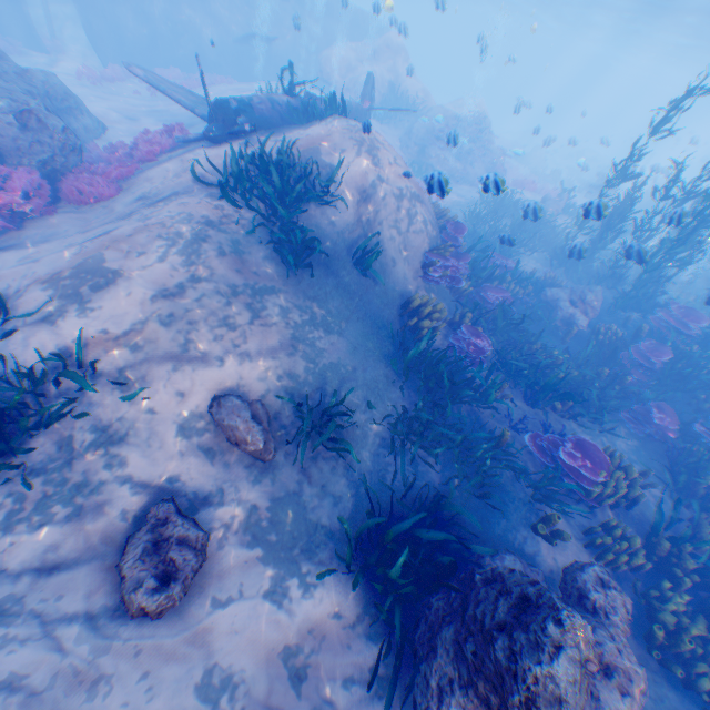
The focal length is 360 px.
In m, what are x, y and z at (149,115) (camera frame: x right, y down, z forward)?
(-9.90, -11.50, 17.08)

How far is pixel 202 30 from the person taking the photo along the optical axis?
77.4ft

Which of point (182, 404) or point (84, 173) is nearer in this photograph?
point (182, 404)

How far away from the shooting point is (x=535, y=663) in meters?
3.27

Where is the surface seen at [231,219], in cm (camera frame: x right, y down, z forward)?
(-265, -291, 760)

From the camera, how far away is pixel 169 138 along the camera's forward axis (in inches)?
452

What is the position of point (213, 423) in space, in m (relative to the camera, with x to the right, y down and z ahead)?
(-2.28, 1.10, 5.73)

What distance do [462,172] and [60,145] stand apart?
21.0 metres

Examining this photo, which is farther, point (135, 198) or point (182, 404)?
point (135, 198)

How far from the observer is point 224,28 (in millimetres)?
24188

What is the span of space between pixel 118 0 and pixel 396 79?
17.6m

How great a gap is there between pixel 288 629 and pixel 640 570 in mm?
6454

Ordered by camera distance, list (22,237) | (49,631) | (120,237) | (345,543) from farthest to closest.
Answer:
(22,237), (120,237), (345,543), (49,631)

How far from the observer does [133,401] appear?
543 centimetres

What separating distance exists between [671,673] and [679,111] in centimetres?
1508

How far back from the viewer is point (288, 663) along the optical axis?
13.6 feet

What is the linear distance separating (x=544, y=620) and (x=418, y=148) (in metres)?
24.9

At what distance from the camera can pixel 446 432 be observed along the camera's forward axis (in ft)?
25.1

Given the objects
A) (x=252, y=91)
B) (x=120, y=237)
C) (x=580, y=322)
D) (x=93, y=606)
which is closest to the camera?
(x=93, y=606)

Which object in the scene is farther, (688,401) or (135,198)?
(688,401)

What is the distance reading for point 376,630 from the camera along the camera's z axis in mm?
4758

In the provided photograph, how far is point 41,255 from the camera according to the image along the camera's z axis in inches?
282

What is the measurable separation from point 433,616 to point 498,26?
330 ft
